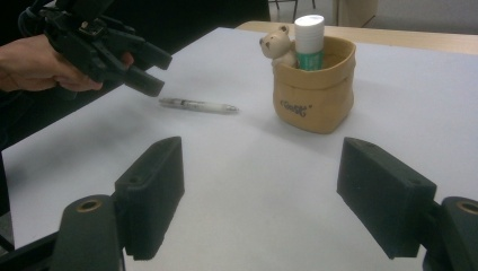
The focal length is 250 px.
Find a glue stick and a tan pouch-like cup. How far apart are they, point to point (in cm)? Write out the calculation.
Glue stick: pixel (309, 24), depth ≈ 21.0 cm
Tan pouch-like cup: pixel (312, 93), depth ≈ 22.7 cm
Difference in the image plane ≈ 5.7 cm
Depth difference = 22.7 − 21.0 = 1.7 cm
Distance = √(difference in the image plane² + depth difference²) = √(5.7² + 1.7²) = 5.9 cm
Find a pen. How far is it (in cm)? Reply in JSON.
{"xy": [203, 106], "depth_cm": 34.7}
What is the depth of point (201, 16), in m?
1.228
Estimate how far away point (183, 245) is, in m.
0.207
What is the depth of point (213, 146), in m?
0.291
